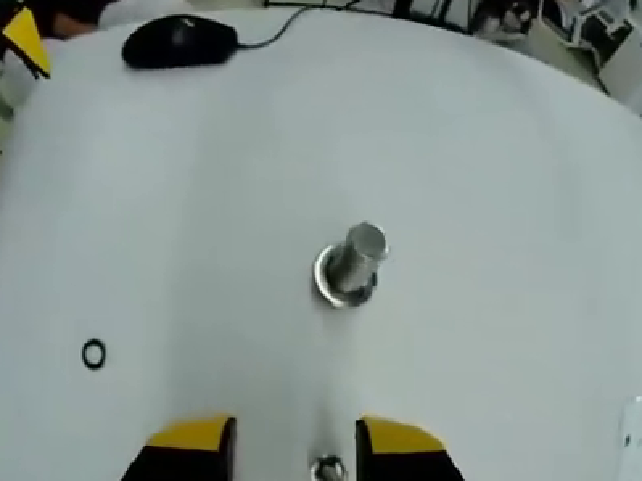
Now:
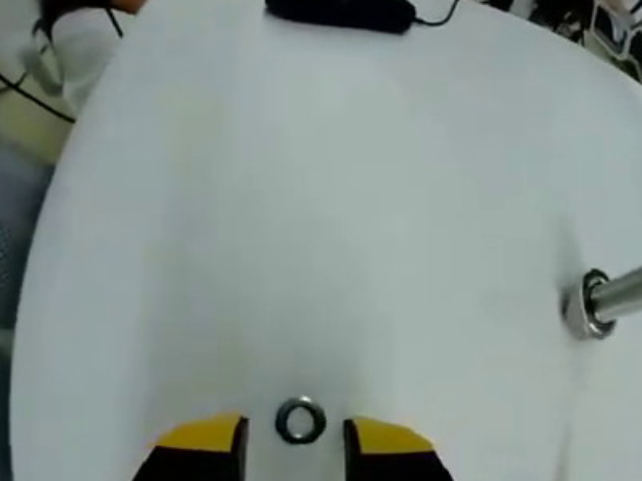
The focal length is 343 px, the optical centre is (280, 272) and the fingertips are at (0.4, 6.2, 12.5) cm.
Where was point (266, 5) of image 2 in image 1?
[128, 57]
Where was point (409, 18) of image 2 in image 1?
[233, 46]
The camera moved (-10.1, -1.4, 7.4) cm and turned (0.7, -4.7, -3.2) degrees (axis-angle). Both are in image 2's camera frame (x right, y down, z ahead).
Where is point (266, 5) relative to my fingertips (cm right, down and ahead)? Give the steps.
Same point in image 1: (128, 57)
Lens distortion: too large to triangulate
Estimated depth ≈ 19.2 cm
Right of the camera ≈ -1.1 cm
Down from the camera ≈ -19.3 cm
From the fingertips = (right, down, depth) − fingertips = (-1.1, -19.3, 19.2) − (0.4, 6.2, 12.5) = (-1.5, -25.5, 6.7) cm
Between the fingers? no
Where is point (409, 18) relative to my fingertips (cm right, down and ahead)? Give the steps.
Same point in image 1: (233, 46)
Lens distortion: too large to triangulate
Estimated depth ≈ 18.3 cm
Right of the camera ≈ 9.2 cm
Down from the camera ≈ -18.3 cm
From the fingertips = (right, down, depth) − fingertips = (9.2, -18.3, 18.3) − (0.4, 6.2, 12.5) = (8.8, -24.5, 5.8) cm
Between the fingers? no
